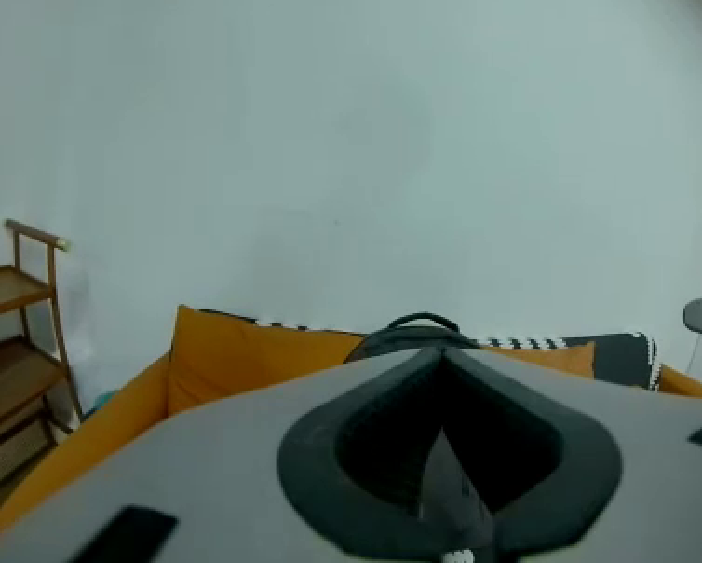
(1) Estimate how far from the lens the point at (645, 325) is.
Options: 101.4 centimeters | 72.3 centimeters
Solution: 72.3 centimeters
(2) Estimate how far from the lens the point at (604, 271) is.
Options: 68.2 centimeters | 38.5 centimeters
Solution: 68.2 centimeters
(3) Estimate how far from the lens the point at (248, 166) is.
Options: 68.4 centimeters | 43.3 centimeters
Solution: 68.4 centimeters
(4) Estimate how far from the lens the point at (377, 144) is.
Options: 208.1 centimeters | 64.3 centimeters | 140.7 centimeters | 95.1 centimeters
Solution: 64.3 centimeters
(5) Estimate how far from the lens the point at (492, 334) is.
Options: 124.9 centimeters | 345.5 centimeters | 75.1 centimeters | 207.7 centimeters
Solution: 75.1 centimeters
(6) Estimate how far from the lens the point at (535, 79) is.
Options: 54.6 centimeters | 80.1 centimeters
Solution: 54.6 centimeters
